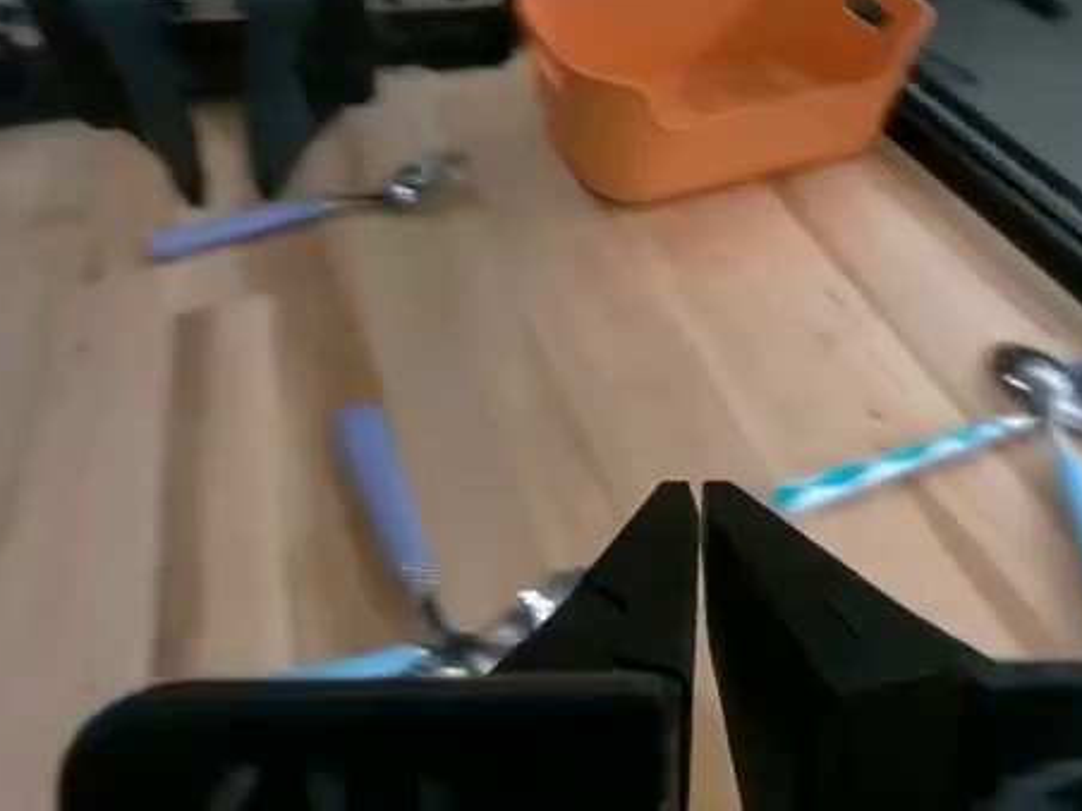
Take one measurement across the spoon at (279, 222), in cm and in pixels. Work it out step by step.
Physical size ~ 16.9 cm
Edge pixels: (154, 259), (469, 168)
Size in the image = sqrt((469 - 154)**2 + (259 - 168)**2) = 328 px
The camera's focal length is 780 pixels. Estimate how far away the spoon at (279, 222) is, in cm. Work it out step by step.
Depth = focal length * physical size / size in the image = 780 * 16.9 / 328 = 40.2 cm
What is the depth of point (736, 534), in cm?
8.5
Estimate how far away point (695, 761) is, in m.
0.23
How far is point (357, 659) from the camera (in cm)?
24.5
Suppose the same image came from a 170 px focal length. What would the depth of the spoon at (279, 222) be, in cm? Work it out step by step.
Depth = focal length * physical size / size in the image = 170 * 16.9 / 328 = 8.8 cm
